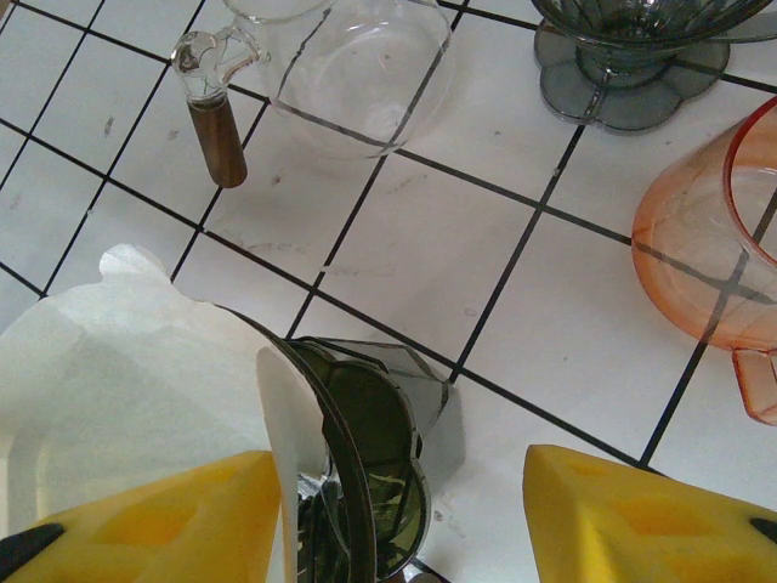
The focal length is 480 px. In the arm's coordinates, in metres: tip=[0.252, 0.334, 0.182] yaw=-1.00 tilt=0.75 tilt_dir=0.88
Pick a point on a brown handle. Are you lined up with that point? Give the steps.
Brown handle: at (211, 115)
Spot straight below the gripper: (487, 435)
Offset right in the image ≈ -0.115 m
Offset up in the image ≈ 0.157 m
Image right, in the arm's axes = (cos(yaw), sin(yaw)) = (cos(-1.00), sin(-1.00)) = (0.540, -0.841)
Image up, in the arm's axes = (-sin(yaw), cos(yaw)) = (0.841, 0.540)
Move = offset right × image right + offset up × image up = -0.115 × (0.540, -0.841) + 0.157 × (0.841, 0.540) = (0.070, 0.181) m
Target = tip + move = (0.252, 0.334) + (0.070, 0.181) = (0.322, 0.515) m
Length of the move = √(0.070² + 0.181²) = 0.194 m
Lined up (within 0.02 m)? 0.194 ≥ 0.02, so no
